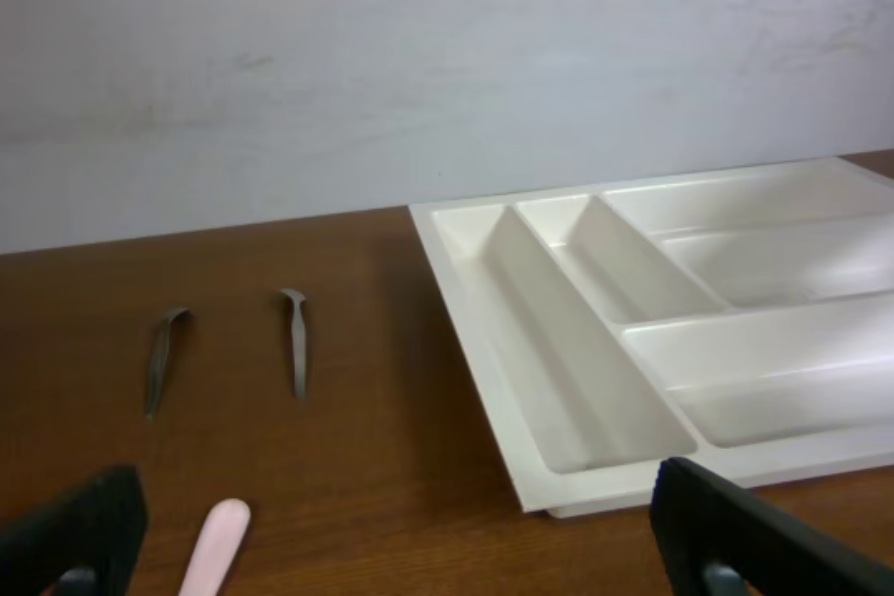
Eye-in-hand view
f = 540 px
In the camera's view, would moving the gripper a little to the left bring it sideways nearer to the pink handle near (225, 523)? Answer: yes
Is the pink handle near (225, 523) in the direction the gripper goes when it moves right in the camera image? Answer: no
